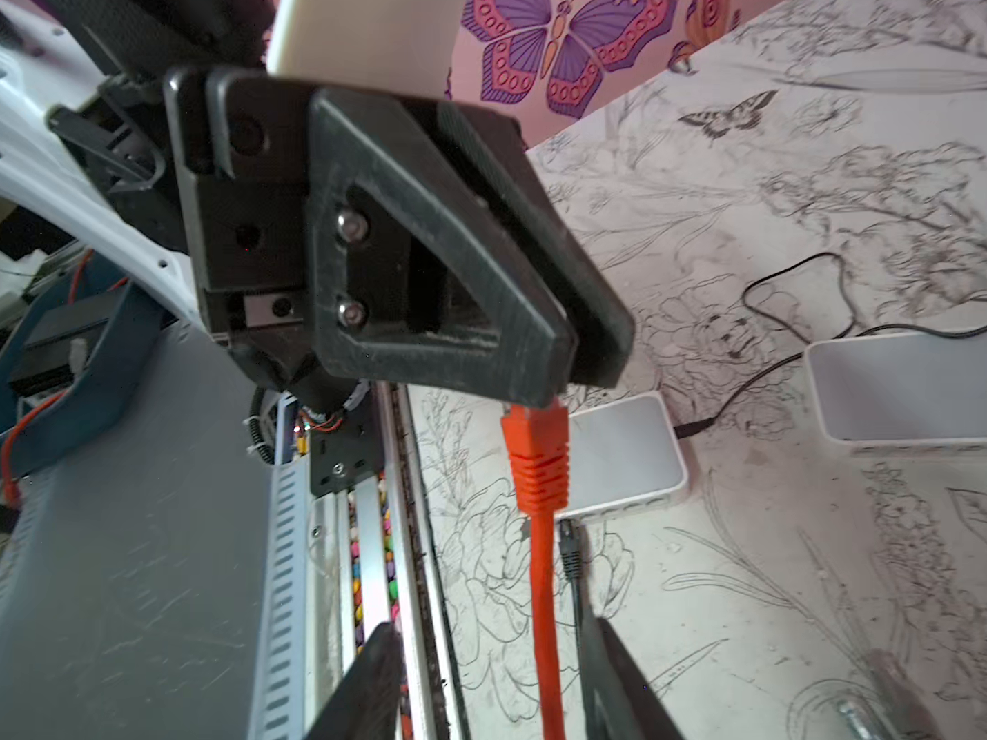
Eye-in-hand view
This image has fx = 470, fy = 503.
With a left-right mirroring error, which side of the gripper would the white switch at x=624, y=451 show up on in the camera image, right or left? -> left
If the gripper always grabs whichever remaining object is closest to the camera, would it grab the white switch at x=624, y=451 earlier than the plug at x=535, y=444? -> no
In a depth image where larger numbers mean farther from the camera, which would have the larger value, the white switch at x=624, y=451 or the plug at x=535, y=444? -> the white switch
